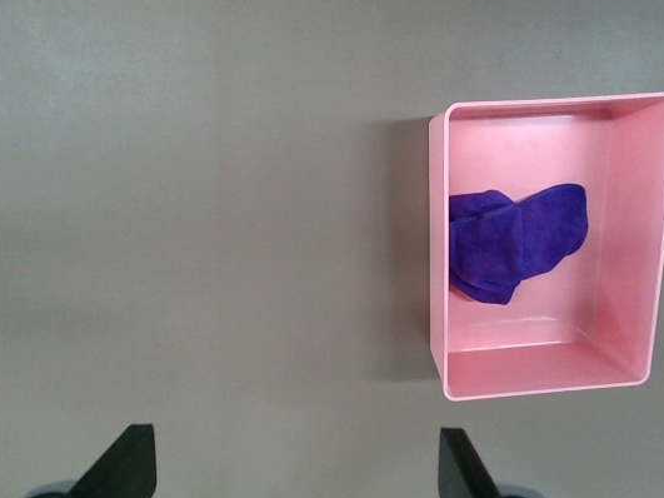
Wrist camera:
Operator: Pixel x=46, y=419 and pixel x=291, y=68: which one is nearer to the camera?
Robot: pixel x=291, y=68
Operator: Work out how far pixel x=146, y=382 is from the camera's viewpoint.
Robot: approx. 62.1 cm
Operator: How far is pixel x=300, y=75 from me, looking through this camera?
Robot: approx. 54.6 cm
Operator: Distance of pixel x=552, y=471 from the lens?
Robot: approx. 68.6 cm
